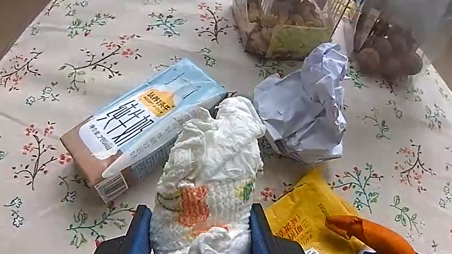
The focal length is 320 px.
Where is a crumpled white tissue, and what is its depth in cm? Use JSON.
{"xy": [211, 187], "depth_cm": 10.1}
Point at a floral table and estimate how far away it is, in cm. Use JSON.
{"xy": [26, 84], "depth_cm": 26.7}
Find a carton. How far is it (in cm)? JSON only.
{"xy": [144, 125], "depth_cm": 21.3}
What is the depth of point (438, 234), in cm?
22.2
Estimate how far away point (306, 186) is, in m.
0.221
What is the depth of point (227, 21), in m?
0.321
